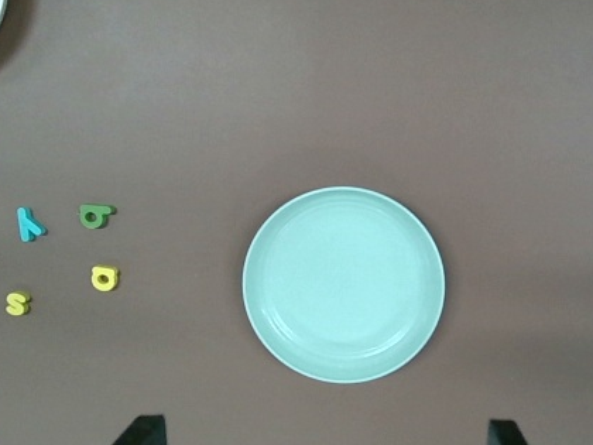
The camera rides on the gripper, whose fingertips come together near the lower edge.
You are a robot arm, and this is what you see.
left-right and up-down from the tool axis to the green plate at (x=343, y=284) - left by 1.0cm, down by 3.8cm
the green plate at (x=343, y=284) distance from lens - 55.5cm
